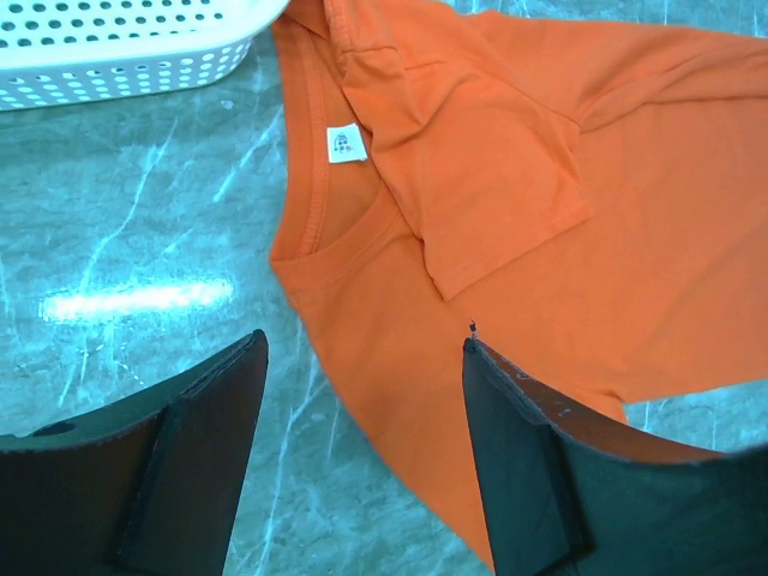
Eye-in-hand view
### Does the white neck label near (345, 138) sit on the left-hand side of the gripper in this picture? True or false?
true

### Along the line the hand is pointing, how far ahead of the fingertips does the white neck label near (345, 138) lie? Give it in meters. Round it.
roughly 0.21m

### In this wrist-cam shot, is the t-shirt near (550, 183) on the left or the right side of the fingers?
right

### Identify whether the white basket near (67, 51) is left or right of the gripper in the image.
left

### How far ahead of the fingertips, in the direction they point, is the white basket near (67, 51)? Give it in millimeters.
roughly 132mm

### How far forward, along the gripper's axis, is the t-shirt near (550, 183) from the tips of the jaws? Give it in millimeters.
roughly 227mm

